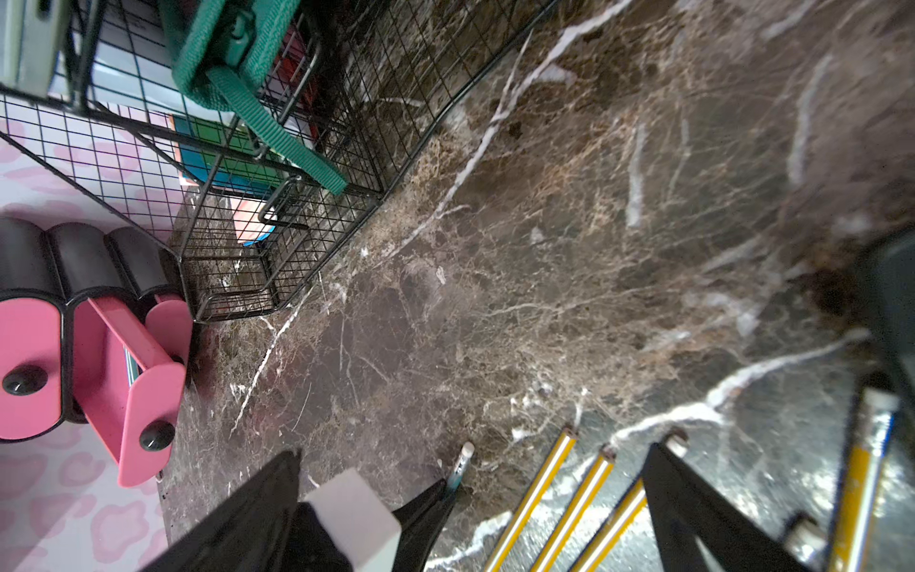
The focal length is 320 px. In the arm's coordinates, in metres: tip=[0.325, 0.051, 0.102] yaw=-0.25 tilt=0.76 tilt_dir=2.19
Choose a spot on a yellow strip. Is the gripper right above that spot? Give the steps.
Yellow strip: pixel (567, 439)
Going straight down, the gripper lands at: (566, 391)
Gap right in the picture ≈ 0.002 m
Gap up in the picture ≈ -0.023 m
Picture right, in the arm's axes = (cos(yaw), sin(yaw)) = (cos(-0.25), sin(-0.25)) = (0.969, -0.247)
Picture up, in the arm's axes = (-sin(yaw), cos(yaw)) = (0.247, 0.969)
Move = gap right * picture right + gap up * picture up = 0.002 * (0.969, -0.247) + (-0.023) * (0.247, 0.969) = (-0.004, -0.023) m
Target = tip + move = (0.325, 0.051) + (-0.004, -0.023) = (0.321, 0.028) m
Distance to move = sqrt((-0.004)^2 + (-0.023)^2) = 0.023 m
Lined up (within 0.02 m)? 0.023 >= 0.02, so no
